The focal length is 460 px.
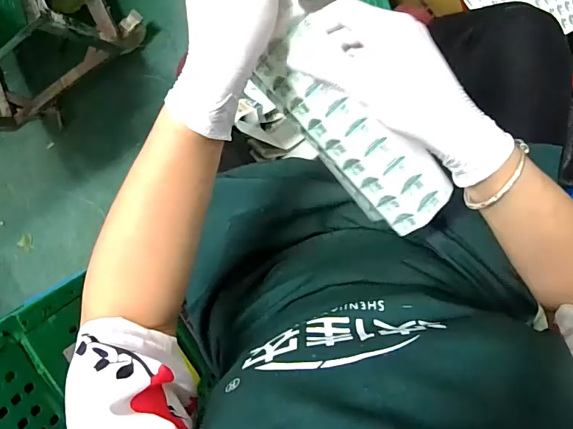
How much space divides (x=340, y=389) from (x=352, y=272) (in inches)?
7.64

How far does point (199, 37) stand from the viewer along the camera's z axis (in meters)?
0.27

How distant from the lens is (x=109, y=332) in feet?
1.02

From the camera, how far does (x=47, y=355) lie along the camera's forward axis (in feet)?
1.43

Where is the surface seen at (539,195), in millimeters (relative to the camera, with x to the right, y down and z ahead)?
(177, -12, 283)

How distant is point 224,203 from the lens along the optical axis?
0.58 meters

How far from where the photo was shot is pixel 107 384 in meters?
0.27

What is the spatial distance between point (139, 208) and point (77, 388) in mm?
138

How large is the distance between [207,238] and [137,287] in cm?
25.1

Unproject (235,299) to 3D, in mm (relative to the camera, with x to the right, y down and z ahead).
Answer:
(-62, 102, 539)

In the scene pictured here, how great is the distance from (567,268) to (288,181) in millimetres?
348

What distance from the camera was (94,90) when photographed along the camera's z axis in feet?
3.84

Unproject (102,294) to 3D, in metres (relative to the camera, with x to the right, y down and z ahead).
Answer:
(-0.140, 0.062, 0.323)

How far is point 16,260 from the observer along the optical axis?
1.28 m

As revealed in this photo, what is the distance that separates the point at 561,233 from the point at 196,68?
28.3cm

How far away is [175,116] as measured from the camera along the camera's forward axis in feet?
0.92

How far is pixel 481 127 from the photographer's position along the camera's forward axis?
27.2 centimetres
